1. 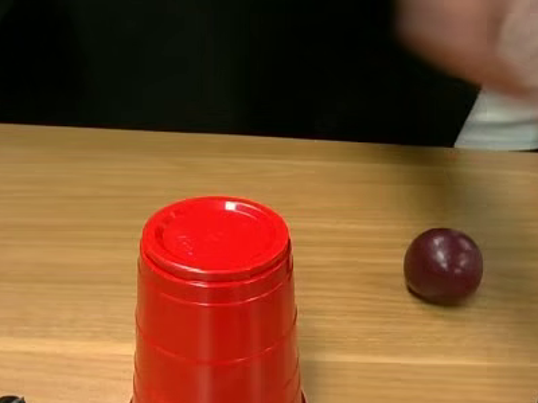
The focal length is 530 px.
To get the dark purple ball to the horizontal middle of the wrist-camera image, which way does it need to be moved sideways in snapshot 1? left
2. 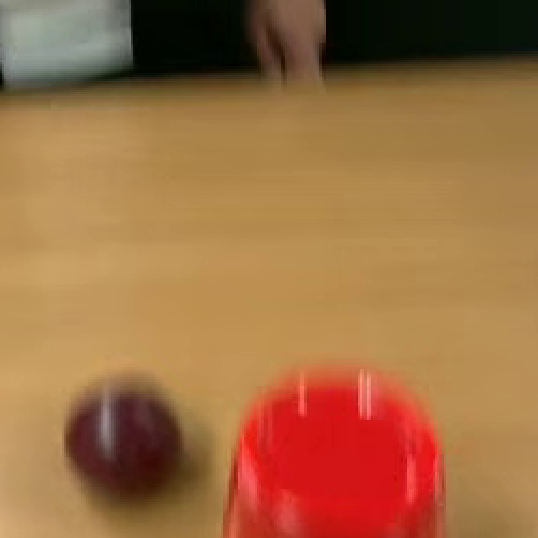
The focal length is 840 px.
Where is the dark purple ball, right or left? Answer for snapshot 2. left
